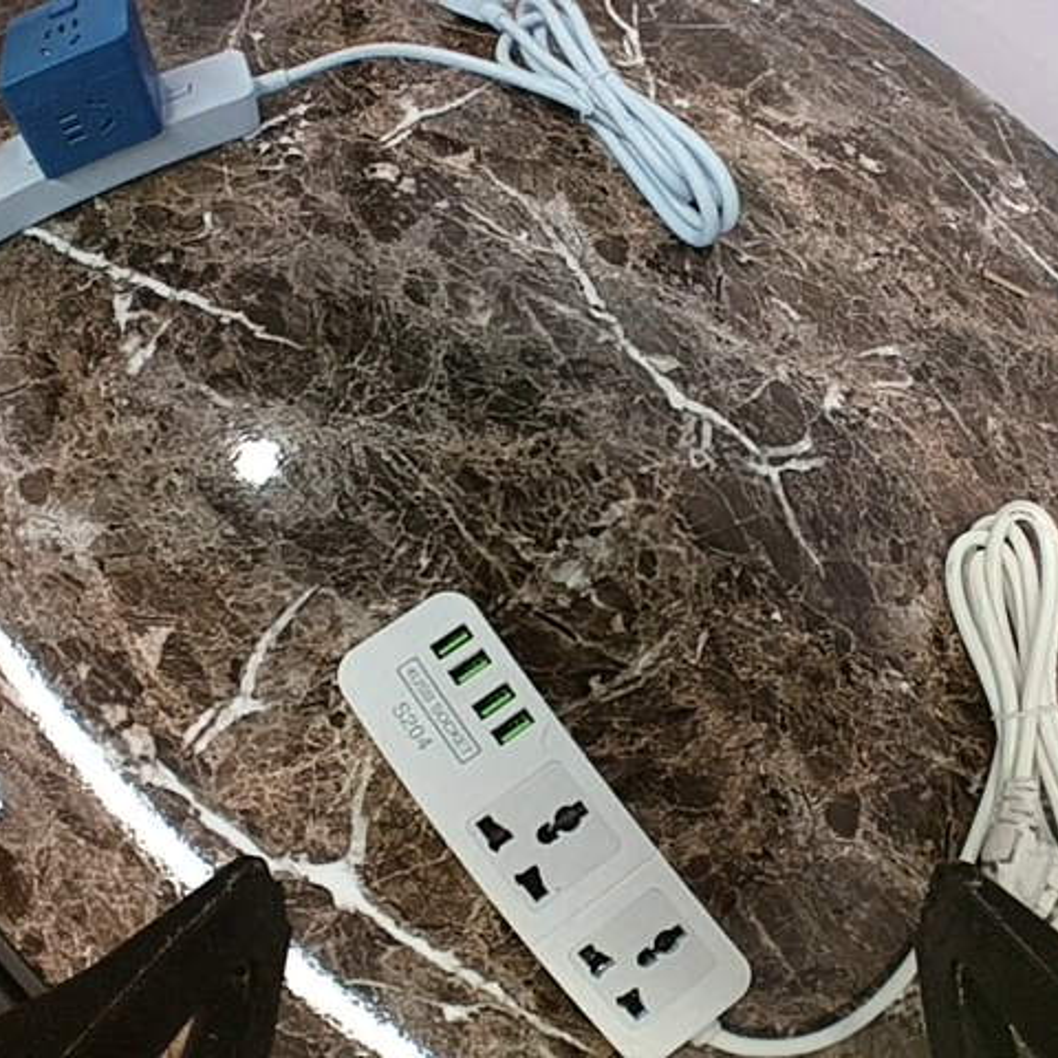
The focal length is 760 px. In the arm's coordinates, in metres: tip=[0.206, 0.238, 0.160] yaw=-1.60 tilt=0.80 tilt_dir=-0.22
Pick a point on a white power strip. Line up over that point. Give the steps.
White power strip: pixel (519, 803)
Going straight down, the gripper lands at: (524, 845)
Gap right in the image ≈ -0.001 m
Gap up in the image ≈ 0.013 m
Image right, in the arm's axes = (cos(yaw), sin(yaw)) = (cos(-1.60), sin(-1.60)) = (-0.029, -1.000)
Image up, in the arm's axes = (-sin(yaw), cos(yaw)) = (1.000, -0.029)
Move = gap right · image right + gap up · image up = -0.001 · (-0.029, -1.000) + 0.013 · (1.000, -0.029) = (0.013, 0.001) m
Target = tip + move = (0.206, 0.238) + (0.013, 0.001) = (0.219, 0.239) m
Distance to move = √(0.013² + 0.001²) = 0.013 m
Lined up before moving (within 0.02 m)? 0.013 < 0.02, so yes
